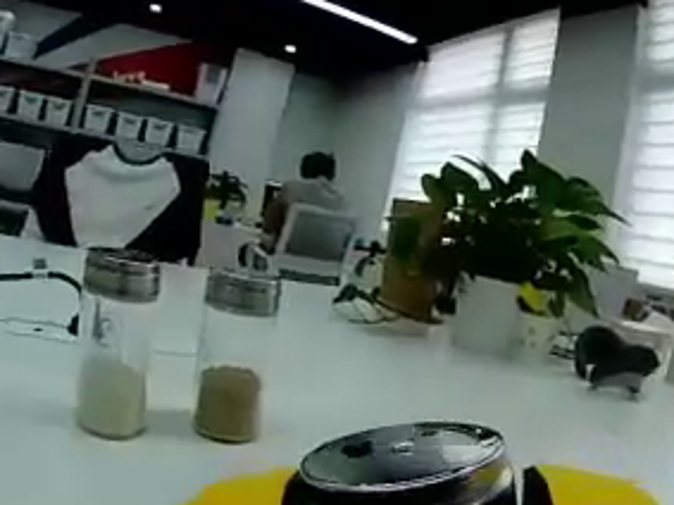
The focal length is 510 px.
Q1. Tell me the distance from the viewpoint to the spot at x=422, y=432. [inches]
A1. 4.1

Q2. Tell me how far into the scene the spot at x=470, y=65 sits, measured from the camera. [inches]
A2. 143.6

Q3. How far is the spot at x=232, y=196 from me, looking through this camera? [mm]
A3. 3156

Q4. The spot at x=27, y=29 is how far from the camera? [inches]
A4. 163.8

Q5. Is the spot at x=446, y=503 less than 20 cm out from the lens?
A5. Yes

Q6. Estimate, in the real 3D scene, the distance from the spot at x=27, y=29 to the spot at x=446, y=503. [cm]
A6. 579.2

